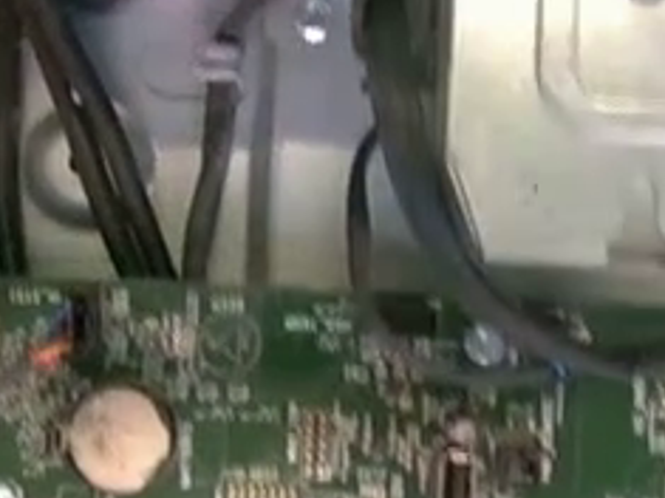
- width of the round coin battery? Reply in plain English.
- That'd be about 0.8 inches.
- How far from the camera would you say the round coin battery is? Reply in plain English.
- Approximately 8.6 inches.
